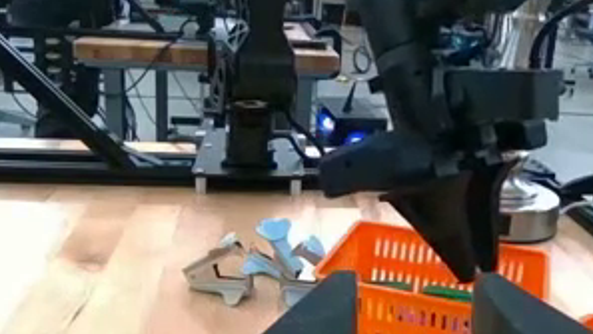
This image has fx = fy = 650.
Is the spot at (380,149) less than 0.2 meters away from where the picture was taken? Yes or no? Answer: No
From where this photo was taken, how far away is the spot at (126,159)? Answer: 75.7 centimeters.
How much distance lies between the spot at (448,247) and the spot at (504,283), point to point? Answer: I get 29.1 centimeters.
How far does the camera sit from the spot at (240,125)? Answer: 75.0 centimeters.
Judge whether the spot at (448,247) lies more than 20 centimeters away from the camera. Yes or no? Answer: Yes
